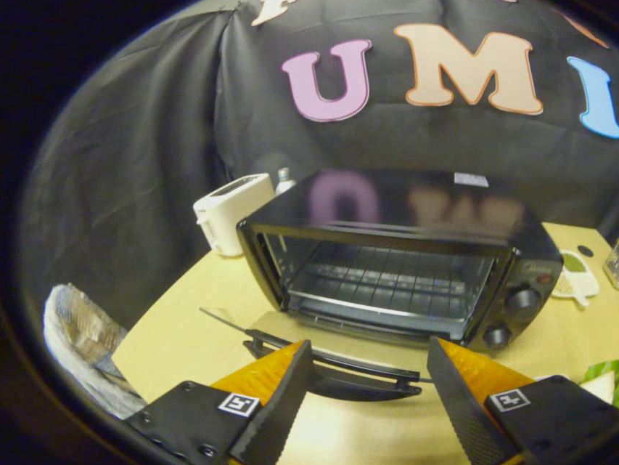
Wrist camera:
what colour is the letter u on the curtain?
the letter u is light purple.

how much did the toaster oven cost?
i can't tell its price from the photo.

What's the camera depth reading for the small bottle at (x=284, y=180) (inches)?
20.6 inches

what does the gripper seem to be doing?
opening or closing an oven door

depth of the yellow table at (x=195, y=313)
(in inches)
18.0 inches

Say the depth of the white toaster at (x=230, y=213). (in inches)
21.2 inches

depth from camera for the spot at (x=576, y=275)
(in inches)
8.8 inches

